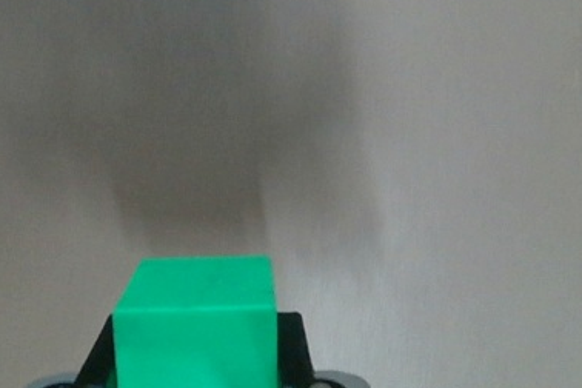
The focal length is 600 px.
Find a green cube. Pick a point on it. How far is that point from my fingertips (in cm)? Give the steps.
Where the fingertips would meet: at (204, 344), depth ~ 16.4 cm
Green cube: at (194, 317), depth ~ 12.6 cm
Forward = object depth - fingertip depth = 12.6 - 16.4 = -3.8 cm
Right of the fingertips ~ 0.0 cm
Down from the fingertips ~ -1.9 cm
Straight-line distance = sqrt(forward**2 + right**2 + down**2) = sqrt((-3.8)**2 + 0.0**2 + (-1.9)**2) = 4.2 cm
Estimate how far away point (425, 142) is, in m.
0.207
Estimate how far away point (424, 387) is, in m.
0.208
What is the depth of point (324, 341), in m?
0.209
